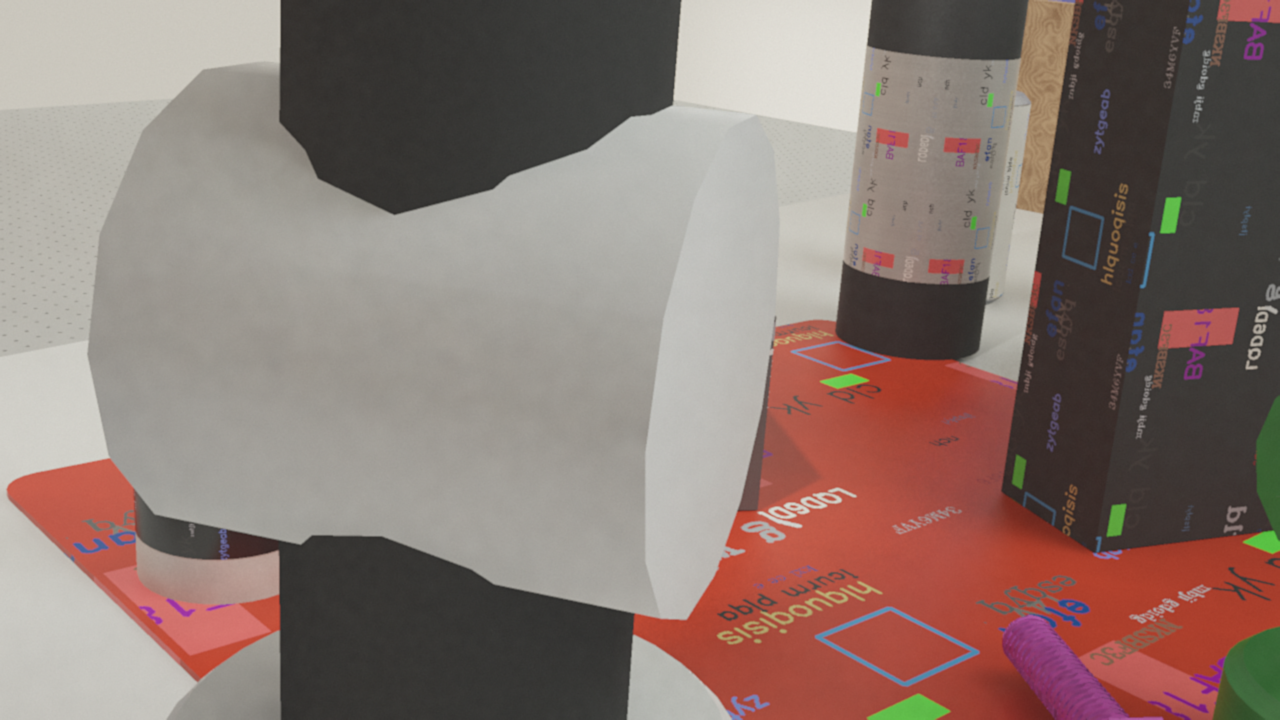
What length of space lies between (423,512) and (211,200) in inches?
2.70

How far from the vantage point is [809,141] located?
5395mm

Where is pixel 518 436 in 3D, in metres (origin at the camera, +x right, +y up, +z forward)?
(-0.021, -0.013, 0.249)

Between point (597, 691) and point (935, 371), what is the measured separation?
0.453 meters

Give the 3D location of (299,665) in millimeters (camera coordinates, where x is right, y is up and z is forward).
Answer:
(-69, -62, 300)

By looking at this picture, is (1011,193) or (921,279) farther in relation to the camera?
(1011,193)

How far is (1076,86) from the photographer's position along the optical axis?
0.522 meters

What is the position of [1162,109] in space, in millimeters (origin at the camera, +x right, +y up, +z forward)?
(172, 82, 483)

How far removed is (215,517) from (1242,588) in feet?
1.205

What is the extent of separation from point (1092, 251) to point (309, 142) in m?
0.335

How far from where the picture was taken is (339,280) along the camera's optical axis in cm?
25.6

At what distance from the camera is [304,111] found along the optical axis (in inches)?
10.46

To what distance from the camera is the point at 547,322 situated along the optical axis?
24.6 centimetres

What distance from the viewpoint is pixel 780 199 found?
430.8 cm

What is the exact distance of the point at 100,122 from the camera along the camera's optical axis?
4799 mm

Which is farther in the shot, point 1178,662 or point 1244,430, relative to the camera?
point 1244,430

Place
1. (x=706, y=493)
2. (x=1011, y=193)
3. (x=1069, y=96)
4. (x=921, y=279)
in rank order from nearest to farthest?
1. (x=706, y=493)
2. (x=1069, y=96)
3. (x=921, y=279)
4. (x=1011, y=193)

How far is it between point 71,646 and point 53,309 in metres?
2.570

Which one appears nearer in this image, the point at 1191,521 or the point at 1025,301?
the point at 1191,521

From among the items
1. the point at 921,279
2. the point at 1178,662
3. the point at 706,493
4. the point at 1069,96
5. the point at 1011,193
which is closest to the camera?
the point at 706,493

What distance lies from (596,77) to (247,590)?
253 millimetres

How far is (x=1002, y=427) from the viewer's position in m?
0.652

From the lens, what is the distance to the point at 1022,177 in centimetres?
115.0
